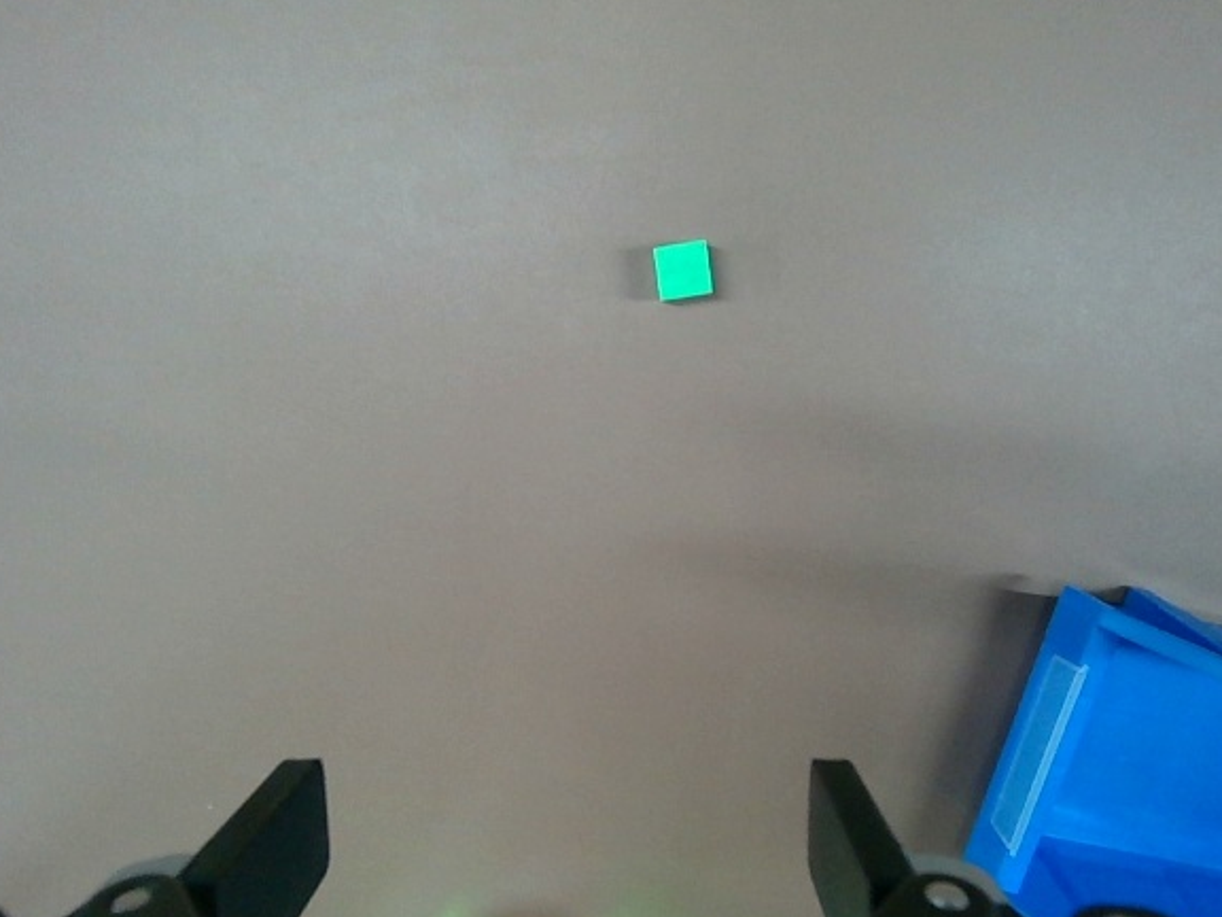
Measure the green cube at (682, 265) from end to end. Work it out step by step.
Real size ≈ 3.7 cm
Edge pixels: (679, 242), (687, 298)
Size in the image = sqrt((687 - 679)^2 + (298 - 242)^2) = 57 px
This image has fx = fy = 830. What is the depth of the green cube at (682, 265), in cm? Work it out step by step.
Depth = focal length * real size / size in the image = 830 * 3.7 / 57 = 53.9 cm
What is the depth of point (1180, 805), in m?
0.654
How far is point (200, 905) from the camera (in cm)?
11.1
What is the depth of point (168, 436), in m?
0.624
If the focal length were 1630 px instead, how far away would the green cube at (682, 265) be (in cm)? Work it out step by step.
Depth = focal length * real size / size in the image = 1630 * 3.7 / 57 = 105.8 cm
